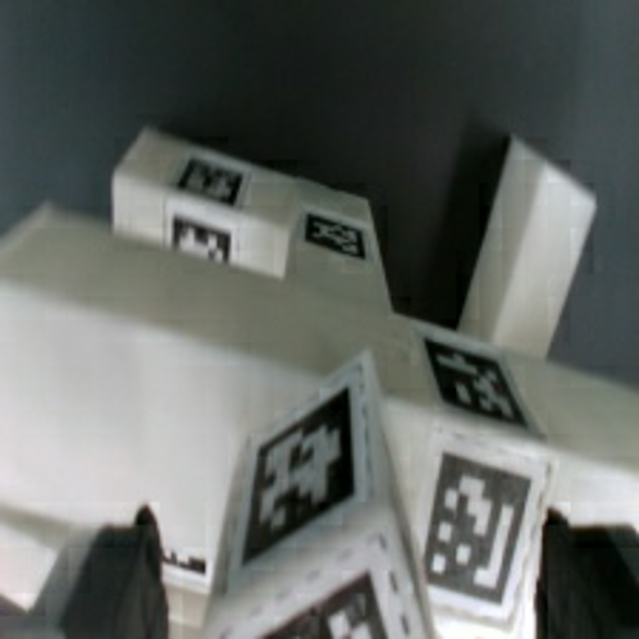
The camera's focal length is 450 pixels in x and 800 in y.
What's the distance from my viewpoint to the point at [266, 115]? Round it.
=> 17 cm
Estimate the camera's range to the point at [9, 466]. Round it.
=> 9 cm
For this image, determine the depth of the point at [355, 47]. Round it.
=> 17 cm
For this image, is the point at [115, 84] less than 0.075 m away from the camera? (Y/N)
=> N
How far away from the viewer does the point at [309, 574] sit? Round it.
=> 6 cm
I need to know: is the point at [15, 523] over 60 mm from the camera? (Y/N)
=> Y
